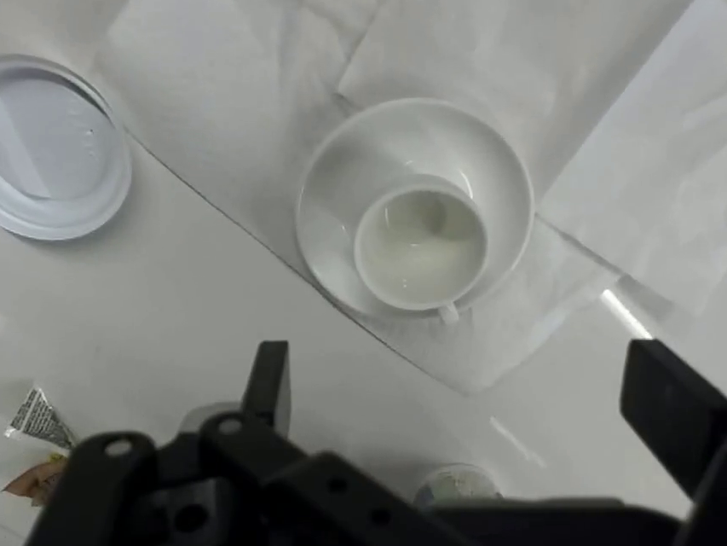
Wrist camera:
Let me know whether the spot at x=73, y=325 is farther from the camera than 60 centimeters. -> Nope.
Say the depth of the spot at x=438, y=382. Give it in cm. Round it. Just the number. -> 38
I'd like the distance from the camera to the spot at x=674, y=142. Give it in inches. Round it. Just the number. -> 12
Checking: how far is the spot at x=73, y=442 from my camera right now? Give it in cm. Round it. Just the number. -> 41
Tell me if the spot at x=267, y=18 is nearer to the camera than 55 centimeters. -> Yep.
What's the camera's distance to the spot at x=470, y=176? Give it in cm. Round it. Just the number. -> 31
